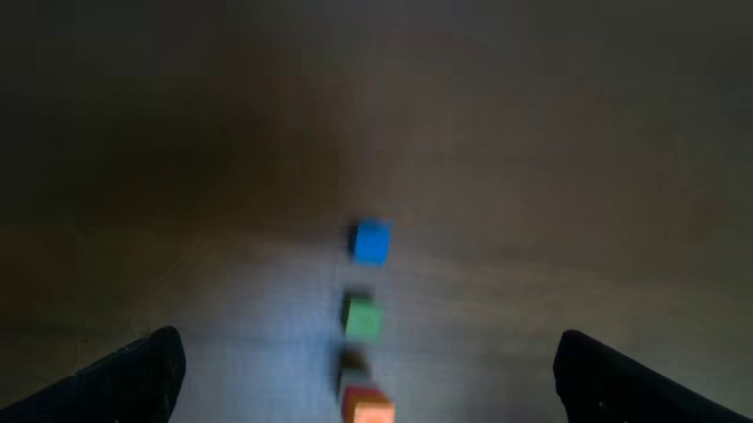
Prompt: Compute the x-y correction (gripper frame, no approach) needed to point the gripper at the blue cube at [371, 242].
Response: left by 1.1 centimeters / down by 8.7 centimeters

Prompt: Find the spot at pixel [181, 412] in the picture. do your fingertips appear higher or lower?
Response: higher

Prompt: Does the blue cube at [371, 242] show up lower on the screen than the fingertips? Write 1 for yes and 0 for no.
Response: 0

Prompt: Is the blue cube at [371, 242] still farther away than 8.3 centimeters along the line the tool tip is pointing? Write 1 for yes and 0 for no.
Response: 1

